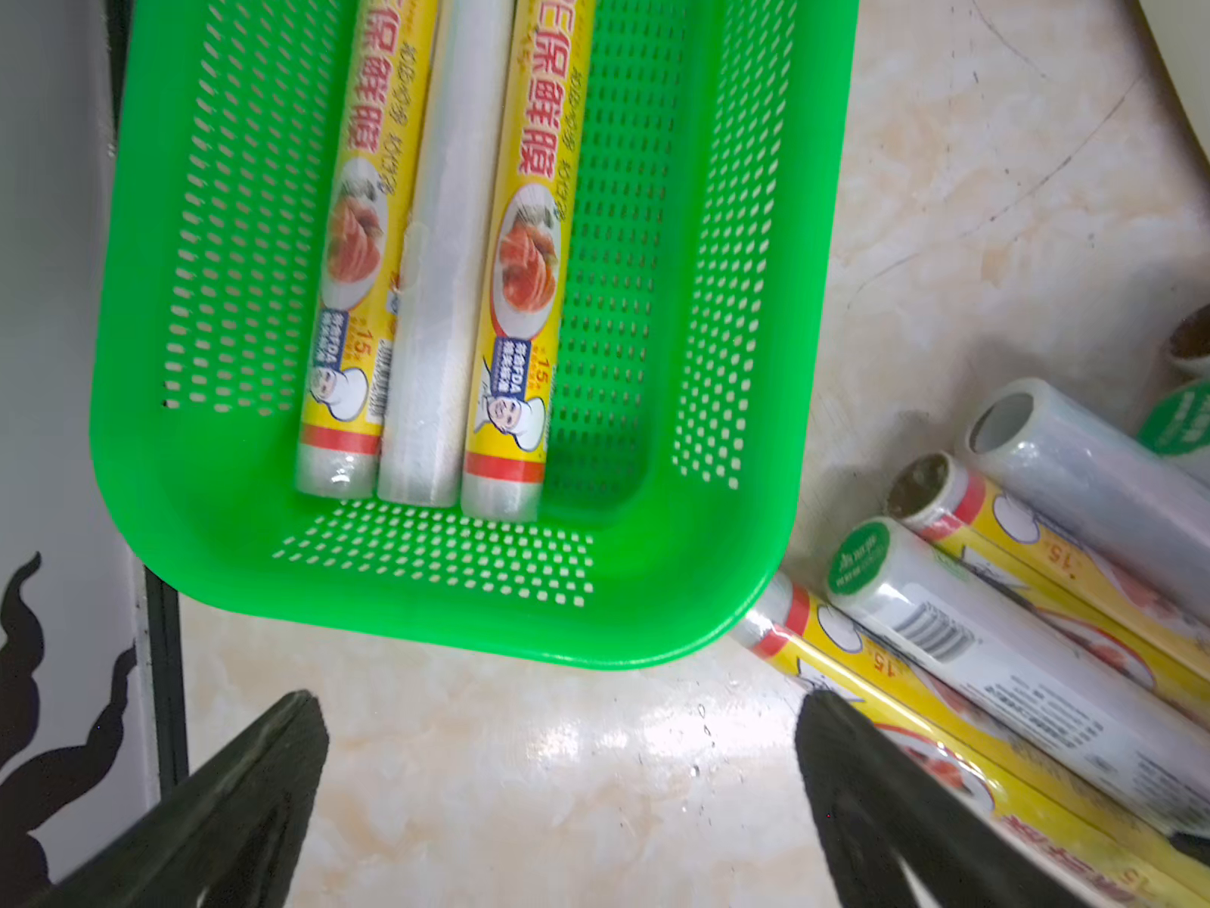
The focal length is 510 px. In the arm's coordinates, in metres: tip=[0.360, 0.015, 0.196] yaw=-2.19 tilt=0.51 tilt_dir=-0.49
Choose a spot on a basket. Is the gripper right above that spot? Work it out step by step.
Basket: at (607, 639)
Where the gripper would land: (574, 571)
Gap right in the image ≈ 0.013 m
Gap up in the image ≈ -0.015 m
Image right, in the arm's axes = (cos(yaw), sin(yaw)) = (cos(-2.19), sin(-2.19)) = (-0.580, -0.814)
Image up, in the arm's axes = (-sin(yaw), cos(yaw)) = (0.814, -0.580)
Move = gap right × image right + gap up × image up = 0.013 × (-0.580, -0.814) + (-0.015) × (0.814, -0.580) = (-0.020, -0.002) m
New position = tip + move = (0.360, 0.015) + (-0.020, -0.002) = (0.340, 0.013) m
Length of the move = √((-0.020)² + (-0.002)²) = 0.02010 m
Lined up (within 0.02 m)? 0.02010 ≥ 0.02, so no
